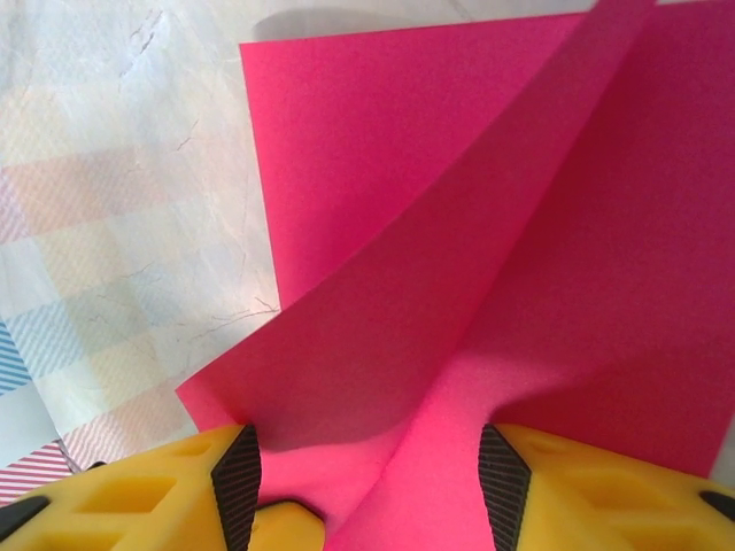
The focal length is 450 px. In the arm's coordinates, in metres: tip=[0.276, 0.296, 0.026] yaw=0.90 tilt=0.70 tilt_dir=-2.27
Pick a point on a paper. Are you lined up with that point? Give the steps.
Paper: pixel (455, 301)
Spot straight below the gripper: (383, 434)
Offset right in the image ≈ 0.010 m
Offset up in the image ≈ 0.034 m
Image right, in the arm's axes = (cos(yaw), sin(yaw)) = (cos(0.90), sin(0.90)) = (0.622, 0.783)
Image up, in the arm's axes = (-sin(yaw), cos(yaw)) = (-0.783, 0.622)
Move = offset right × image right + offset up × image up = 0.010 × (0.622, 0.783) + 0.034 × (-0.783, 0.622) = (-0.020, 0.029) m
Goal = tip + move = (0.276, 0.296) + (-0.020, 0.029) = (0.256, 0.325) m
Length of the move = √((-0.020)² + 0.029²) = 0.035 m
Lined up (within 0.02 m)? 0.035 ≥ 0.02, so no
